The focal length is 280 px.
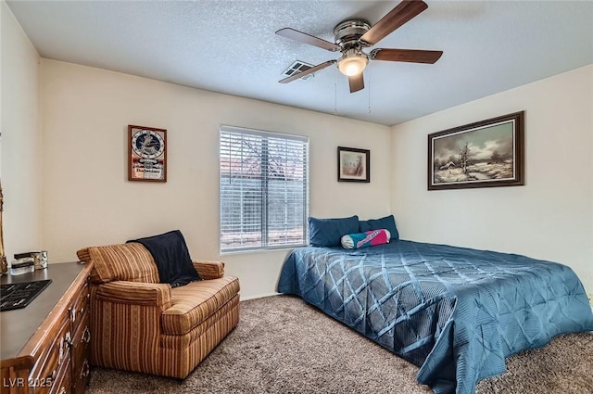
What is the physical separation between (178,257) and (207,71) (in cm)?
179

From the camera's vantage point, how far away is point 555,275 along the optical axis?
7.57 ft

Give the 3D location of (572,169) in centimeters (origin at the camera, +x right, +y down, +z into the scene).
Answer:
(267, -27, 272)

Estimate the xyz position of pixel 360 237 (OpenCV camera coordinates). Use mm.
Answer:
(818, 518, 3566)

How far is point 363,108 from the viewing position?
381cm

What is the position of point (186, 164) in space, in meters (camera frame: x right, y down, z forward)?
(-1.21, -0.36, 3.09)

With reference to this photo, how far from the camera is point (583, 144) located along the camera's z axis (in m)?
2.64

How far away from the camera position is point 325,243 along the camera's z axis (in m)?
3.61

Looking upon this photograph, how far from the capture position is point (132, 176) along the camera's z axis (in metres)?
2.79

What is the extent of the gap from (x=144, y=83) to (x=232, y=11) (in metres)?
1.52

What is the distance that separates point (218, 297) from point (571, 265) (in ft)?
10.9

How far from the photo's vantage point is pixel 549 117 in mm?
2850

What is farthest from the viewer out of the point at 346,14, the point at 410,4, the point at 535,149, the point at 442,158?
the point at 442,158

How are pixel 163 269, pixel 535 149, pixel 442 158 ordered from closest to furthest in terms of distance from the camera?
pixel 163 269 → pixel 535 149 → pixel 442 158

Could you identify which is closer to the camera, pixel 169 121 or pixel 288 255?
pixel 169 121

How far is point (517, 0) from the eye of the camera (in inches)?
68.9

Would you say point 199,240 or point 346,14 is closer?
point 346,14

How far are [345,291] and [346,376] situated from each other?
0.86m

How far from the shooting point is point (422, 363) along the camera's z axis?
1.96m

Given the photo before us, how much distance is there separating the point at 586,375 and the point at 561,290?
24.9 inches

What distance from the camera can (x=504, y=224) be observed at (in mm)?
3219

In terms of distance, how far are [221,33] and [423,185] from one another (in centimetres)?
335

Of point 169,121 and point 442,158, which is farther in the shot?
point 442,158
